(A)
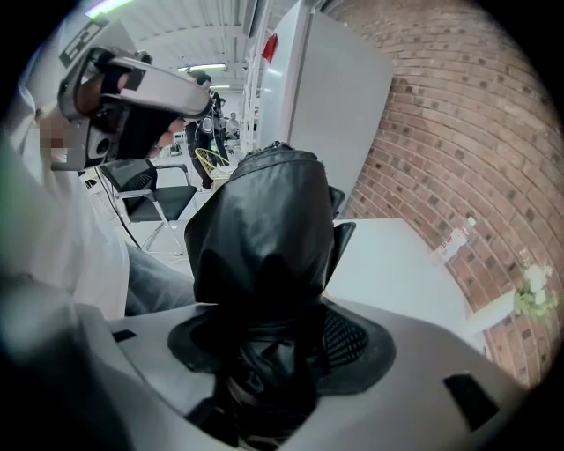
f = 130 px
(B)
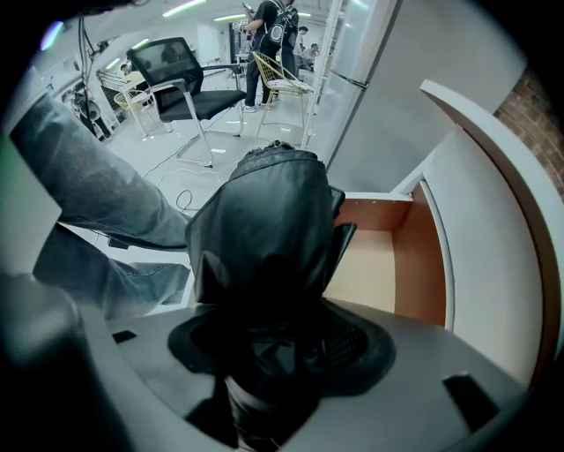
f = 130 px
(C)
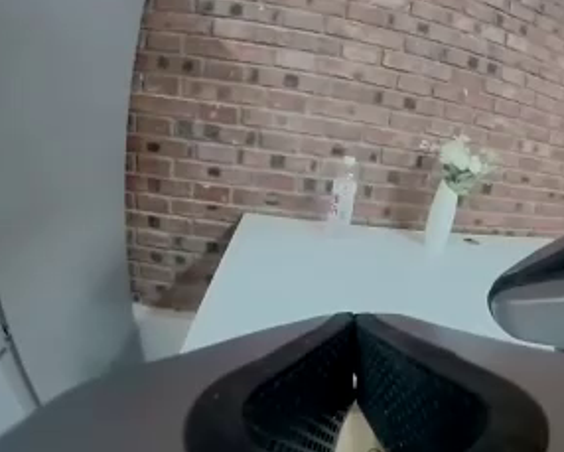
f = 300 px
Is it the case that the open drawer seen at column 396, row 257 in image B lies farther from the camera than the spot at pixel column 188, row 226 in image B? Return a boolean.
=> true
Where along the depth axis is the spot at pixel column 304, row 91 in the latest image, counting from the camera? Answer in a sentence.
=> The spot at pixel column 304, row 91 in the latest image appears at a camera distance of 761 mm.
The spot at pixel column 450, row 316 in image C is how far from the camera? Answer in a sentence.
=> The spot at pixel column 450, row 316 in image C appears at a camera distance of 516 mm.
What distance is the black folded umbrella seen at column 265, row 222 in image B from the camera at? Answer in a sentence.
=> Measured from the camera, the black folded umbrella seen at column 265, row 222 in image B is 73 mm away.
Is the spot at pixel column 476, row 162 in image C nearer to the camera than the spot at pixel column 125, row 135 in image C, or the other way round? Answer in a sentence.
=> Of the two, the spot at pixel column 125, row 135 in image C and the spot at pixel column 476, row 162 in image C, the one nearest the camera is the spot at pixel column 476, row 162 in image C.
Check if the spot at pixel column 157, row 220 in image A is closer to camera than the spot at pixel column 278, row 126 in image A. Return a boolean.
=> false
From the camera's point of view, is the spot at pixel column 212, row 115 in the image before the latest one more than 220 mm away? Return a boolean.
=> true
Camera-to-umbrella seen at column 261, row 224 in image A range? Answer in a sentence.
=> The distance from the camera to the umbrella seen at column 261, row 224 in image A is 71 mm.
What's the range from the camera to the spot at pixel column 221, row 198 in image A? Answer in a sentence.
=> The z-distance from the camera to the spot at pixel column 221, row 198 in image A is 76 mm.
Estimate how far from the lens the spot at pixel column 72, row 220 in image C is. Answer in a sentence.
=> From where the picture was taken, the spot at pixel column 72, row 220 in image C is about 576 mm away.
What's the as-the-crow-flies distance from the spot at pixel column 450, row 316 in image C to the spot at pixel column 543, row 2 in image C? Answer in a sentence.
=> distance from the spot at pixel column 450, row 316 in image C to the spot at pixel column 543, row 2 in image C is roughly 1112 mm
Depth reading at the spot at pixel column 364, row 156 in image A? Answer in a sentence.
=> The spot at pixel column 364, row 156 in image A sits 619 mm from the camera.
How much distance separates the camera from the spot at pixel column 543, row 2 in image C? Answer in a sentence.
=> From the lens, the spot at pixel column 543, row 2 in image C is about 593 mm away.
